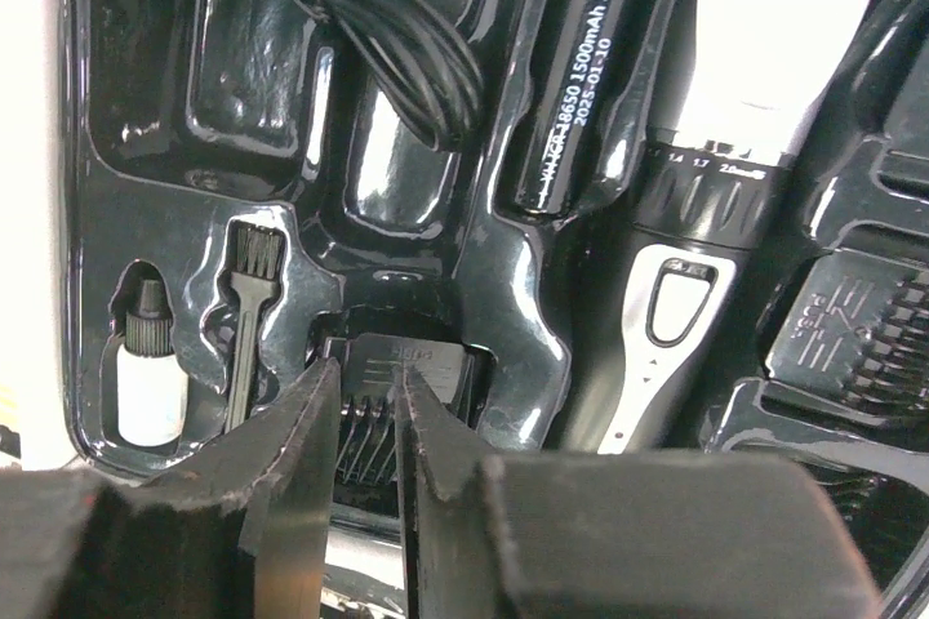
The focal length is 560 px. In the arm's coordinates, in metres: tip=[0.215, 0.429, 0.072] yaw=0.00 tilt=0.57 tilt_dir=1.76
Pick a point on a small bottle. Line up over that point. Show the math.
Small bottle: pixel (152, 379)
Where the gripper would land: (369, 362)
Offset right in the picture ≈ -0.066 m
Offset up in the picture ≈ -0.008 m
Picture right, in the arm's axes = (cos(yaw), sin(yaw)) = (cos(0.00), sin(0.00)) = (1.000, 0.000)
Picture up, in the arm's axes = (-sin(yaw), cos(yaw)) = (0.000, 1.000)
Move = offset right × picture right + offset up × picture up = -0.066 × (1.000, 0.000) + (-0.008) × (0.000, 1.000) = (-0.066, -0.008) m
Target = tip + move = (0.215, 0.429) + (-0.066, -0.008) = (0.149, 0.421) m
Distance to move = √((-0.066)² + (-0.008)²) = 0.066 m
Already lined up (within 0.02 m)? 0.066 ≥ 0.02, so no
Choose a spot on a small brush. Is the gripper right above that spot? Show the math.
Small brush: pixel (258, 244)
Where the gripper would land: (369, 362)
Offset right in the picture ≈ -0.029 m
Offset up in the picture ≈ 0.034 m
Picture right, in the arm's axes = (cos(yaw), sin(yaw)) = (cos(0.00), sin(0.00)) = (1.000, 0.000)
Picture up, in the arm's axes = (-sin(yaw), cos(yaw)) = (0.000, 1.000)
Move = offset right × picture right + offset up × picture up = -0.029 × (1.000, 0.000) + 0.034 × (0.000, 1.000) = (-0.029, 0.034) m
Target = tip + move = (0.215, 0.429) + (-0.029, 0.034) = (0.186, 0.463) m
Distance to move = √((-0.029)² + 0.034²) = 0.045 m
Lined up (within 0.02 m)? 0.045 ≥ 0.02, so no
